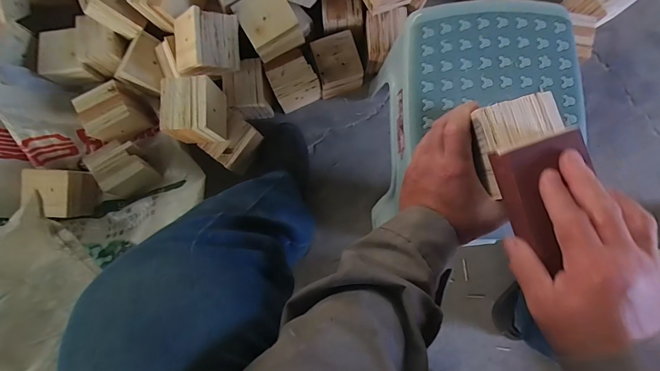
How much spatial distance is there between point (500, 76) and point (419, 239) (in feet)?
0.83

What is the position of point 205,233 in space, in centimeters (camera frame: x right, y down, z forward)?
(-11.8, 4.5, 33.0)

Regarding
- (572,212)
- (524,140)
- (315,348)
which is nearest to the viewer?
(315,348)

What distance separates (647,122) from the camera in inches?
29.01

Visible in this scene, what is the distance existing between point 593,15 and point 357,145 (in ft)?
1.70

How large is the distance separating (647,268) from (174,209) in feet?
2.32

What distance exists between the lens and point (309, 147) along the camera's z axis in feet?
2.50

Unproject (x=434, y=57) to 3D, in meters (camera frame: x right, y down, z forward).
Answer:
(0.135, -0.165, 0.453)

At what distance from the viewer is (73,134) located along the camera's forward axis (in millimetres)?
807

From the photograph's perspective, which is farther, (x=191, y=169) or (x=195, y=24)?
(x=191, y=169)

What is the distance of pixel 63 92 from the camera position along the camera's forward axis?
81.6cm

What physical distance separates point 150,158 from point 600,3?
0.98 meters

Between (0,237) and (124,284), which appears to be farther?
(0,237)

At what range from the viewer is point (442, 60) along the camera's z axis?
1.483 ft

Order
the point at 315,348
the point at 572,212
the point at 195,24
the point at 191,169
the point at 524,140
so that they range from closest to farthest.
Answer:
the point at 315,348 → the point at 572,212 → the point at 524,140 → the point at 195,24 → the point at 191,169

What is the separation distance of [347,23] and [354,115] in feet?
0.60

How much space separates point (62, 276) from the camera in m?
0.63

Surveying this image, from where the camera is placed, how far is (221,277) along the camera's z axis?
27.4 cm

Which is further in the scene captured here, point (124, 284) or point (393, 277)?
point (393, 277)

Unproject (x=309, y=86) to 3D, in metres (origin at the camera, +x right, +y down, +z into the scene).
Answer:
(-0.041, -0.197, 0.700)

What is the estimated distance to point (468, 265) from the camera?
713 millimetres

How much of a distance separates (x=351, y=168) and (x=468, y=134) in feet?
1.37

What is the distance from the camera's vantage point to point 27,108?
0.78 m
